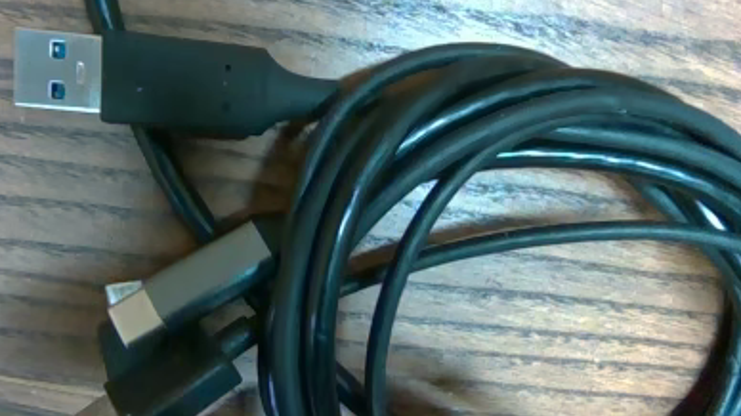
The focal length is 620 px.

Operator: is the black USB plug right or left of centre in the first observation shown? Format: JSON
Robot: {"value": "left"}
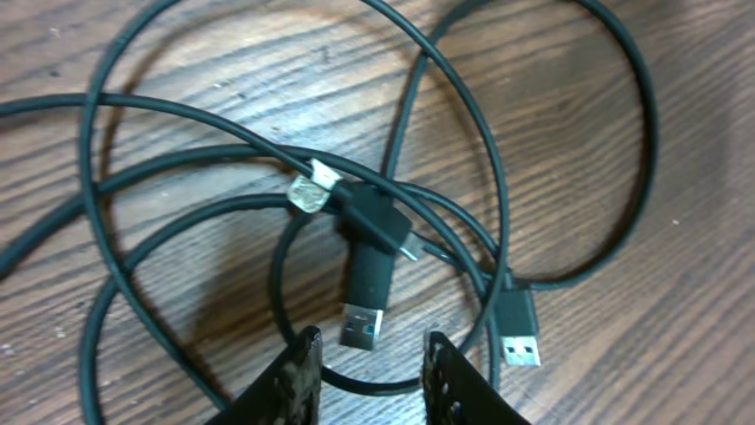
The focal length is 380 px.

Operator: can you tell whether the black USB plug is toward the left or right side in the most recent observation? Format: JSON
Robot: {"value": "right"}
